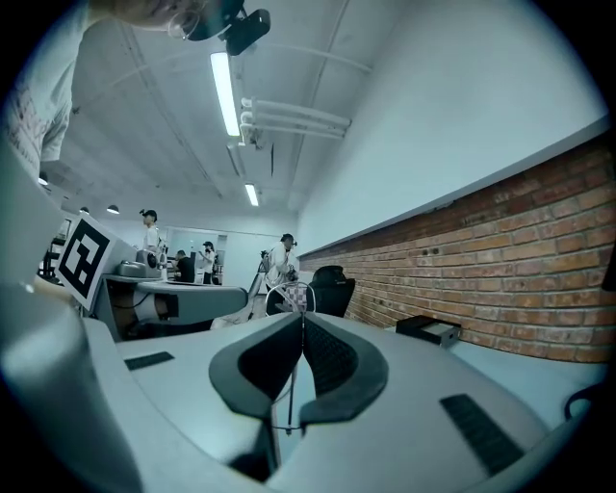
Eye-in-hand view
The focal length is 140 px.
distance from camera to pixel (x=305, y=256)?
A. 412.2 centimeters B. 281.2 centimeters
A. 412.2 centimeters

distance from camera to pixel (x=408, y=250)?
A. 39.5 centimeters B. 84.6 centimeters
B. 84.6 centimeters

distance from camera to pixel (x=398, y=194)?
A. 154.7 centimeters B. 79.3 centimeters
B. 79.3 centimeters

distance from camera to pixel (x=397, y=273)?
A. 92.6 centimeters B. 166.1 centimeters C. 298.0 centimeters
A. 92.6 centimeters

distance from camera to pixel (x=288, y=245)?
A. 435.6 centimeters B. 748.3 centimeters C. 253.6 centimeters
C. 253.6 centimeters

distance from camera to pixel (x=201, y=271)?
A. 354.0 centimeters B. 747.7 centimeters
A. 354.0 centimeters

